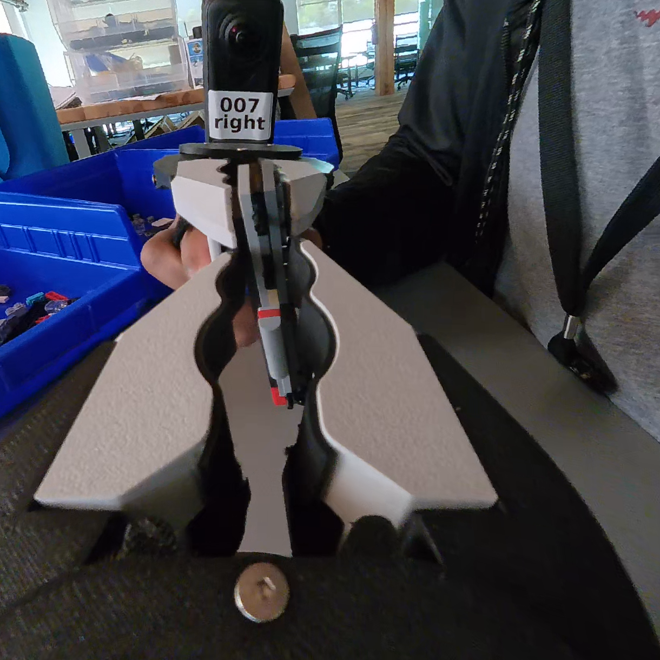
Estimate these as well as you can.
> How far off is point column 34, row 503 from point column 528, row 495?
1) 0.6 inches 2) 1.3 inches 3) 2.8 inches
3) 2.8 inches
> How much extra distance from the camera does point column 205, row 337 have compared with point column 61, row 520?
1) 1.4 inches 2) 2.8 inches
1) 1.4 inches
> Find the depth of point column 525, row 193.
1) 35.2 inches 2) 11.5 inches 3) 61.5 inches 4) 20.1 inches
2) 11.5 inches
